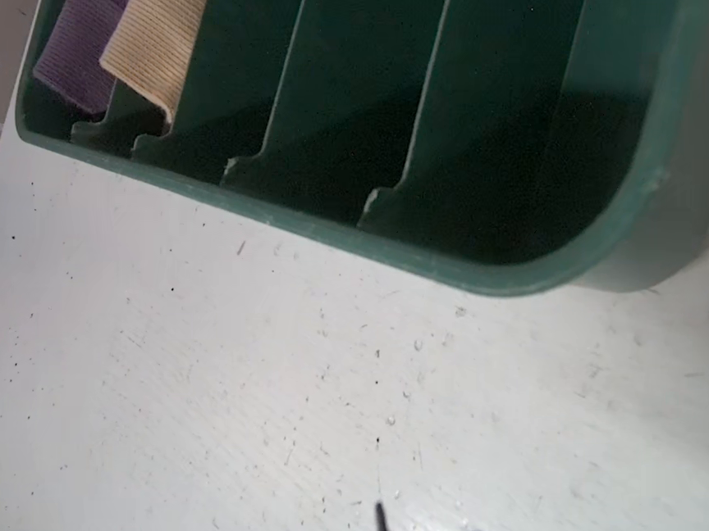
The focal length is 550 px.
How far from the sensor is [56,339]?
42.9 centimetres

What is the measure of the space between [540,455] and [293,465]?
0.11m

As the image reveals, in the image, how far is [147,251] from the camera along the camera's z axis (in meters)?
0.36

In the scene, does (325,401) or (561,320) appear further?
(325,401)

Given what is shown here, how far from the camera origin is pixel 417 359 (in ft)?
0.68

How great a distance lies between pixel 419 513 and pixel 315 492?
0.174ft

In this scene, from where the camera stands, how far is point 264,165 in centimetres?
17.2

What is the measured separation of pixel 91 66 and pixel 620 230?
256 millimetres

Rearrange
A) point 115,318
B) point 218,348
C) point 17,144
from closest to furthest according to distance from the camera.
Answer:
point 218,348
point 115,318
point 17,144

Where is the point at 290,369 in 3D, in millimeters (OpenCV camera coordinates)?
(-26, 43, 253)

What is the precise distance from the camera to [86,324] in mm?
399

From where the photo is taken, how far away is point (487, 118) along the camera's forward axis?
0.15m

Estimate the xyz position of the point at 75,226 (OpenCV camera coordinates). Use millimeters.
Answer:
(-202, -28, 438)

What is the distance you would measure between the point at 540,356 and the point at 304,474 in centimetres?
11.6

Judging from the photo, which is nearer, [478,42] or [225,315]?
[478,42]

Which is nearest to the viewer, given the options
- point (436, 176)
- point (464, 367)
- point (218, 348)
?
point (436, 176)

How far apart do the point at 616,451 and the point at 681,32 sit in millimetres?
115

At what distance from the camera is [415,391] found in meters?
0.20

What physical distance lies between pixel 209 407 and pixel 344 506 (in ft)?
0.33

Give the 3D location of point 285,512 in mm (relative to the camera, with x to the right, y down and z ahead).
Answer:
(-27, 97, 242)

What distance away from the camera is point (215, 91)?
21.9 centimetres

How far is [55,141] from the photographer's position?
0.25 meters

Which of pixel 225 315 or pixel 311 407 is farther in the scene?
pixel 225 315
